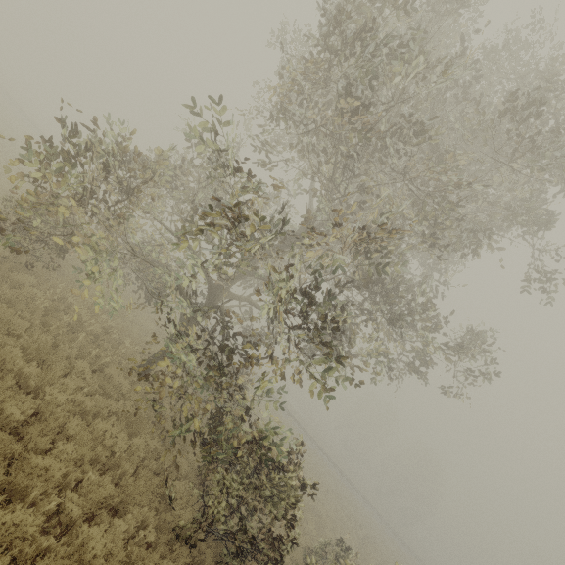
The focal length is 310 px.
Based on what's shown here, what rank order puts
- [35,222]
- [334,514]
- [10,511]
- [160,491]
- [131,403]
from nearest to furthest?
[10,511]
[35,222]
[160,491]
[131,403]
[334,514]

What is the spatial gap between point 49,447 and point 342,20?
1020cm

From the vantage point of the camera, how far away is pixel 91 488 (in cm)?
663

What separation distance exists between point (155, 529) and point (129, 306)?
5.16 metres

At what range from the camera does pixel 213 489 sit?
23.3ft

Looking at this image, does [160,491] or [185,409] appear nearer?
[185,409]

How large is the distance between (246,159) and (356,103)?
96.5 inches

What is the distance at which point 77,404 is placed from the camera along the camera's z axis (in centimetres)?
788

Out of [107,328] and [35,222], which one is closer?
[35,222]

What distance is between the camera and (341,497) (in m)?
26.8

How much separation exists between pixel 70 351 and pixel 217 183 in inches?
255

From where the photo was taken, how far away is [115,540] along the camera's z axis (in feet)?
18.5

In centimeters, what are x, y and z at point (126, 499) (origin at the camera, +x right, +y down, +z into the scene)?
(-338, 474, 695)

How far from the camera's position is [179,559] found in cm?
685

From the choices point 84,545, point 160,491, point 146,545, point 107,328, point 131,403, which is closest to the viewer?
point 84,545

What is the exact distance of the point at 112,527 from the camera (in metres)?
6.03

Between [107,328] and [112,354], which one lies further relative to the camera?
[107,328]

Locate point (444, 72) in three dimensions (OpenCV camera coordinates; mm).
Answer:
(2658, -3440, 5054)
